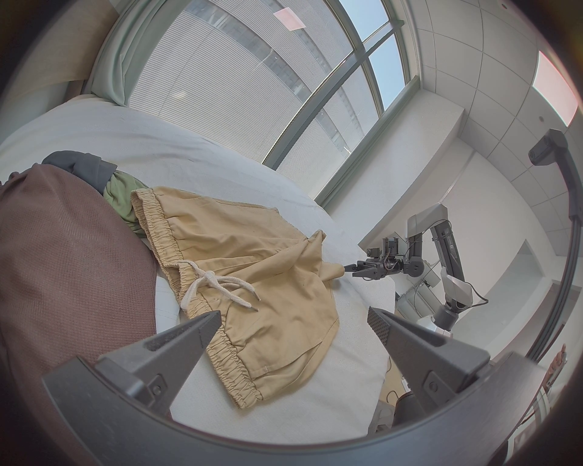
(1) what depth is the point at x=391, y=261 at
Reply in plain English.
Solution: The distance from the camera to the point at x=391, y=261 is 43.4 centimeters.
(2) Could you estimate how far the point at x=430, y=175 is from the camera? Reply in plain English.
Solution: The distance between the camera and the point at x=430, y=175 comes out to 194.9 centimeters.
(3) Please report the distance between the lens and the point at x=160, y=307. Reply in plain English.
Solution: From the viewpoint of this photo, the point at x=160, y=307 is 13.2 centimeters away.
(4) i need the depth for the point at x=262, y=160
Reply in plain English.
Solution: The point at x=262, y=160 has a depth from the camera of 148.8 centimeters.
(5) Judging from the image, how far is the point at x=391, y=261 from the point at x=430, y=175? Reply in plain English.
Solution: The 3D distance between the point at x=391, y=261 and the point at x=430, y=175 comes to 268.8 centimeters.
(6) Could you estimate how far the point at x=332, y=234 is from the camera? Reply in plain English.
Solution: From the lens, the point at x=332, y=234 is about 92.2 centimeters away.
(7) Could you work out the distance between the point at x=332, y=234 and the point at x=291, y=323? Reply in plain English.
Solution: The direct distance between the point at x=332, y=234 and the point at x=291, y=323 works out to 73.6 centimeters.
